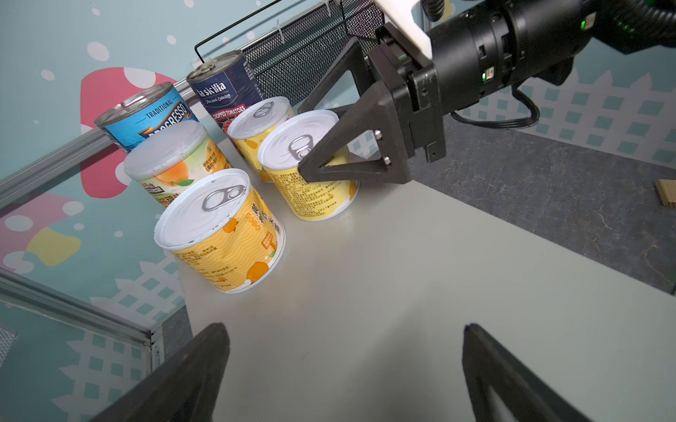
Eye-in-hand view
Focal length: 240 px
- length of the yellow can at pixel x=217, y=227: 3.7 inches
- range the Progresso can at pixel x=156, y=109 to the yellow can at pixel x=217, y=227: 6.9 inches
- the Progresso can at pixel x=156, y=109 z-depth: 9.5 inches
